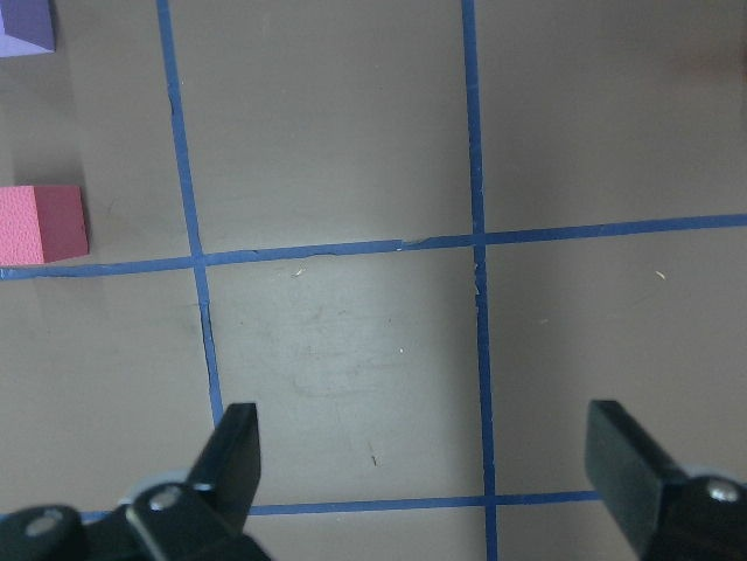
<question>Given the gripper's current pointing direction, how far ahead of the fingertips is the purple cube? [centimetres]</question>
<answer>Something like 28.7 centimetres.</answer>
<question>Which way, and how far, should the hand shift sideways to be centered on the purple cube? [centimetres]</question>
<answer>From here, 28.9 centimetres left.</answer>
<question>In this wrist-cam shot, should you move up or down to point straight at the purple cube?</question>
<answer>It has to go up to point at the purple cube.</answer>
